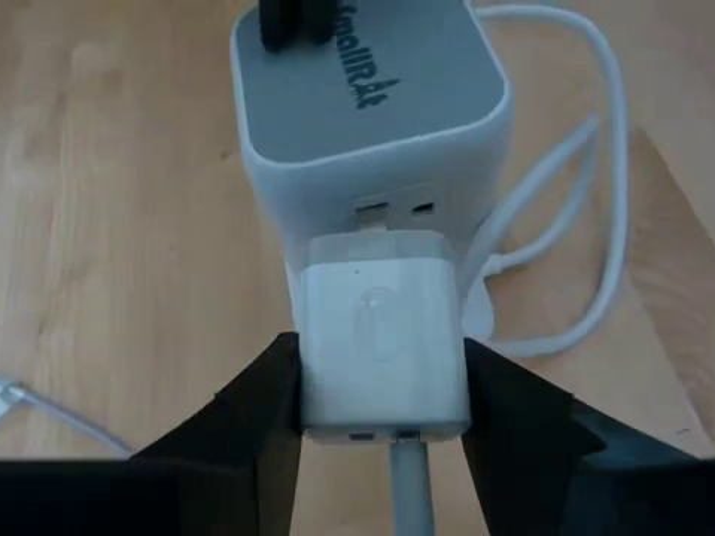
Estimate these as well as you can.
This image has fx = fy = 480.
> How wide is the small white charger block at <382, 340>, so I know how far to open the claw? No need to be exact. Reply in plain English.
Close to 3 centimetres.
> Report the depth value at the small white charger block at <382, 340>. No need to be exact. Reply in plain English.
Estimated at 9 centimetres.
